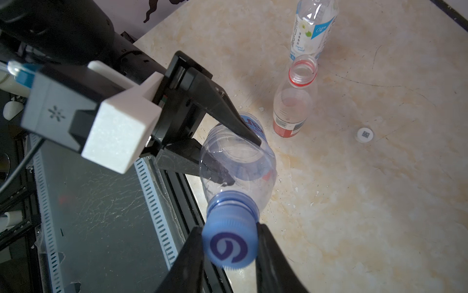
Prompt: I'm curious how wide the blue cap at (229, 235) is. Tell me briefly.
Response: Best guess: 1.1 inches.

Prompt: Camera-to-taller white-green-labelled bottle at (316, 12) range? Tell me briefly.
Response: About 9.7 inches from the camera.

